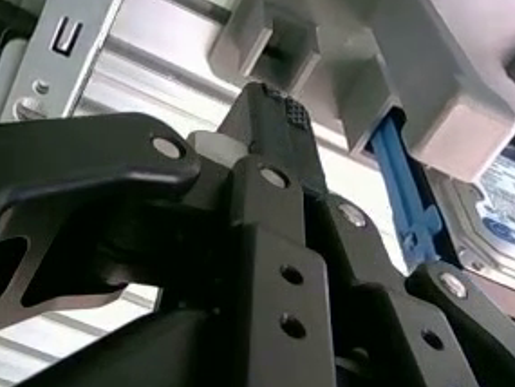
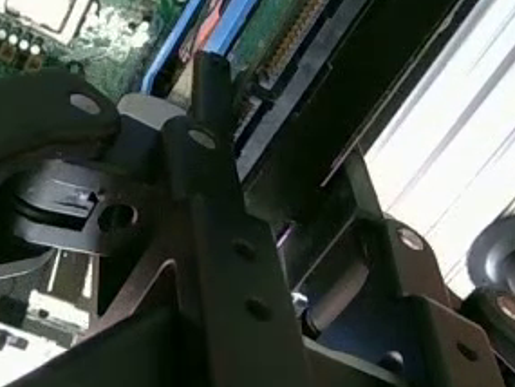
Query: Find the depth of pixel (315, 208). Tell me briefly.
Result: Approximately 14.4 cm.
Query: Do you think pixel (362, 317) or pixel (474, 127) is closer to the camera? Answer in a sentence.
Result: I'd say pixel (362, 317).
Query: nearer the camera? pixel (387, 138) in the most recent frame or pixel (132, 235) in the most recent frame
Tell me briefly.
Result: Should be pixel (132, 235) in the most recent frame.
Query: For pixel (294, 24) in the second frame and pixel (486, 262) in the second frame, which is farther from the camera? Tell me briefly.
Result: Pixel (486, 262) in the second frame, I'd say.
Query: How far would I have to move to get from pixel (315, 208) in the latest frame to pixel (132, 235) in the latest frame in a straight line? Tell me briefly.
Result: Roughly 4.3 cm.
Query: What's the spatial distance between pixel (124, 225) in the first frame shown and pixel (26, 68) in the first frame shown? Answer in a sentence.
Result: I'd say 10.7 cm.
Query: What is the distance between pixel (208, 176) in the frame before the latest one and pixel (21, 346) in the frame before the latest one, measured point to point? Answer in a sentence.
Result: They're about 41.5 cm apart.
